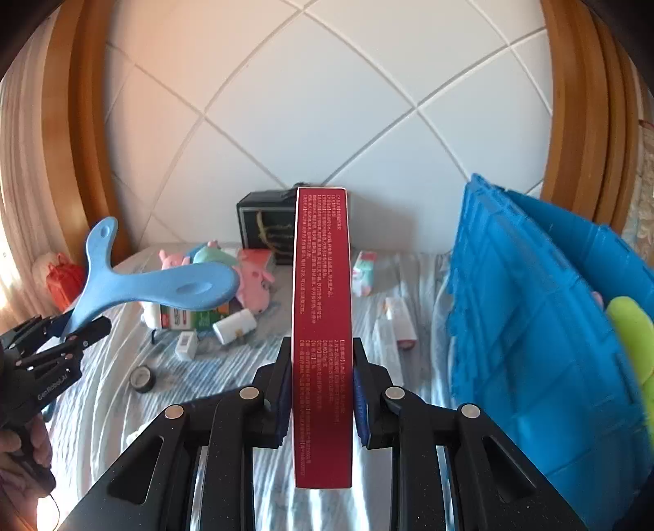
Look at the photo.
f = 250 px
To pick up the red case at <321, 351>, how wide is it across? Approximately 2.4cm.
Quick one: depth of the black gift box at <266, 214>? 63.2cm, roughly.
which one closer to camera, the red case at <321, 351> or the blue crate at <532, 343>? The red case is closest.
